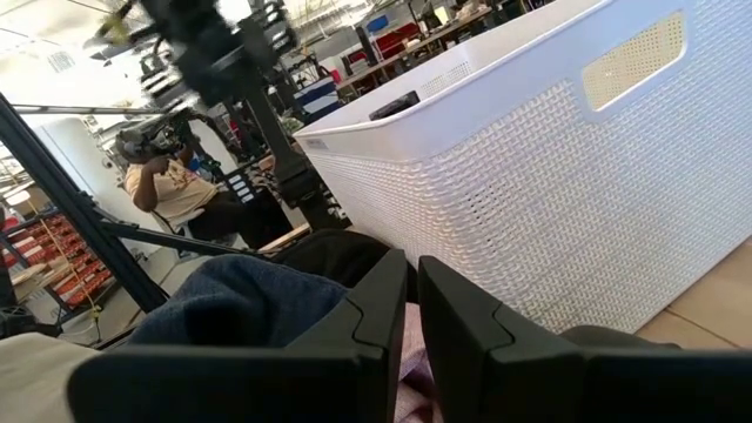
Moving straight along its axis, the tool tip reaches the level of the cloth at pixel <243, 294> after 12.5 cm.
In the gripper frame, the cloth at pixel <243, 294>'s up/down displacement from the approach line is 8.7 cm down.
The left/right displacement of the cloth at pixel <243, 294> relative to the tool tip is 10.1 cm to the left.
